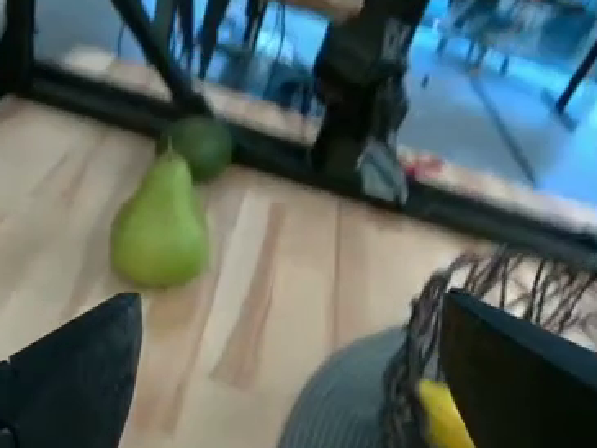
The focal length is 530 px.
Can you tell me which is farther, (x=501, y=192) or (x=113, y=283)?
(x=501, y=192)

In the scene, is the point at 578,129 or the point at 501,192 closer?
the point at 501,192

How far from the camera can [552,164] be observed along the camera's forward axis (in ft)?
11.075

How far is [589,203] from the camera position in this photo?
3061 millimetres

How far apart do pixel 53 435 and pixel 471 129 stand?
3.617 meters

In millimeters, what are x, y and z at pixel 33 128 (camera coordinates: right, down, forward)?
(-266, -96, 514)

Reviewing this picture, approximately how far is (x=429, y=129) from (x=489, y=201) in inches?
105.76

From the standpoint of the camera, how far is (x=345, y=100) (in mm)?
536

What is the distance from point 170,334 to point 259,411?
82mm

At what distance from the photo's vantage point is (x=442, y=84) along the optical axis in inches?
160.02

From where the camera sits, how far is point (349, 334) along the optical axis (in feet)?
1.396

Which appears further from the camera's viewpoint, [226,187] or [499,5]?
[499,5]

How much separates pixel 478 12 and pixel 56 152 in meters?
4.270

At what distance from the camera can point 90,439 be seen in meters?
0.077

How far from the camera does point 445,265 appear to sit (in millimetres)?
548

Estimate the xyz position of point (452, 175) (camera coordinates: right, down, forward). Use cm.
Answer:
(19.6, -6.2, 70.5)

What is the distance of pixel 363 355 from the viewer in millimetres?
409

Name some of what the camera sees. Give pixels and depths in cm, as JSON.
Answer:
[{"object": "lime", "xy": [201, 147], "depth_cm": 49.7}]
